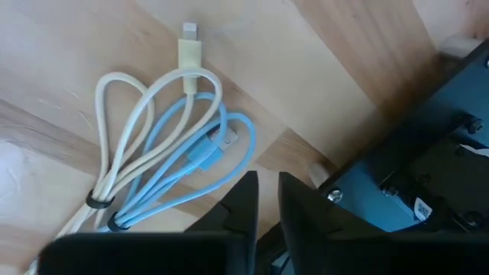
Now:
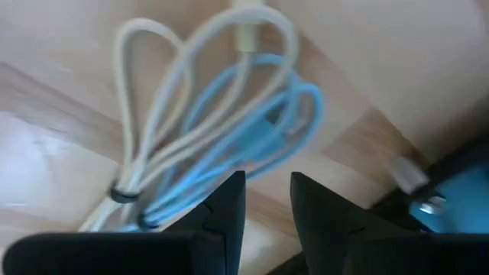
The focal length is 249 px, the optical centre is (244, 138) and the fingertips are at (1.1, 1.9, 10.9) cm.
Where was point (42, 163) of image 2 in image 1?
[29, 179]
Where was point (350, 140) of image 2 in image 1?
[275, 152]
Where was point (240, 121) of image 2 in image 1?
[191, 140]
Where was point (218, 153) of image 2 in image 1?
[171, 165]
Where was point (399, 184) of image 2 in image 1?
[315, 183]
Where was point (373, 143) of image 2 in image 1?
[292, 154]
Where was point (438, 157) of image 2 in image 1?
[343, 162]
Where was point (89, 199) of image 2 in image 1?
[64, 208]
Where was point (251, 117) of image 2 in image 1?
[196, 136]
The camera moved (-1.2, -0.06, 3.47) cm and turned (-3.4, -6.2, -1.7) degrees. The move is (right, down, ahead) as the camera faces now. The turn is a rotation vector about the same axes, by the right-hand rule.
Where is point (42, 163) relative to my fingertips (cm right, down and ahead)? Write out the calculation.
Match in image 1: (29, 179)
Lens distortion: small
With the camera's turn undone = (29, 179) rotated by (3.4, 6.2, 1.7) degrees = (73, 156)
Shift in x = 73 - 42 = 31 px
Pixels from centre = 73 - 244 = -171 px
Depth = (focal length · move right - pixels from centre · move ahead) / shift = (249 · (-1.2) - (-171) · 3.47) / 31 = (-298.8 - (-593.37)) / 31 = 294.57 / 31 = 9.5 cm
Right of the camera = (x - centre x) · depth / focal length = (42 - 244) · 9.5 / 249 = -7.7 cm
Down from the camera = (y - centre y) · depth / focal length = (163 - 138) · 9.5 / 249 = 1.0 cm
From the fingertips = (right, down, depth) - fingertips = (-7.7, 1.0, 9.5) - (1.1, 1.9, 10.9) = (-8.8, -0.9, -1.4) cm
Is that point where the fingertips would close? no
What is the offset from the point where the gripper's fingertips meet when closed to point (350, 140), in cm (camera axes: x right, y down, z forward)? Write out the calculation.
Match in image 1: (275, 152)
Lens distortion: small
With the camera's turn undone = (275, 152) rotated by (3.4, 6.2, 1.7) degrees = (303, 139)
Shift in x = 303 - 350 = -47 px
Pixels from centre = 303 - 244 = 59 px
Depth = (focal length · move right - pixels from centre · move ahead) / shift = (249 · (-1.2) - 59 · 3.47) / (-47) = (-298.8 - 204.73) / (-47) = -503.53 / (-47) = 10.7 cm
Right of the camera = (x - centre x) · depth / focal length = (350 - 244) · 10.7 / 249 = 4.6 cm
Down from the camera = (y - centre y) · depth / focal length = (140 - 138) · 10.7 / 249 = 0.1 cm
From the fingertips = (right, down, depth) - fingertips = (4.6, 0.1, 10.7) - (1.1, 1.9, 10.9) = (3.5, -1.8, -0.2) cm
Is that point where the fingertips would close? maybe
